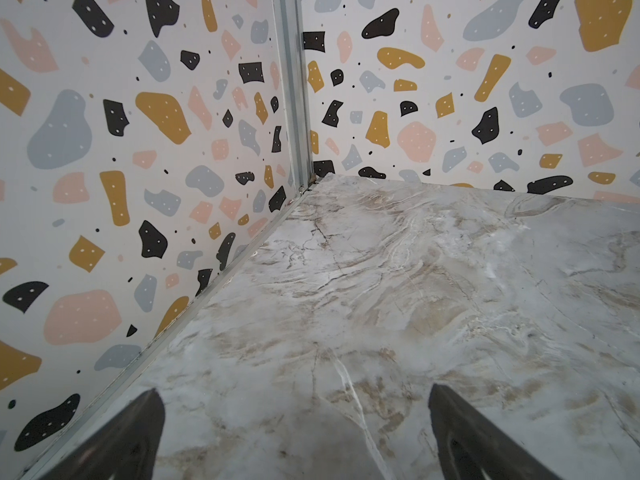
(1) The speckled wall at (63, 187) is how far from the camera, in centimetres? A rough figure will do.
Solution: 21cm
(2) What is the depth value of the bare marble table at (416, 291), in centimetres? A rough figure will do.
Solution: 28cm
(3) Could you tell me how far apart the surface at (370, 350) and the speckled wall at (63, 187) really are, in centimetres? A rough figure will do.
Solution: 29cm
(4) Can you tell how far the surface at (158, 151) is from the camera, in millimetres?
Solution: 279mm
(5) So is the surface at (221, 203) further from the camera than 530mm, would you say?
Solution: no
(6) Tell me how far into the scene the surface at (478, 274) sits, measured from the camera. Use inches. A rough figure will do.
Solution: 11in
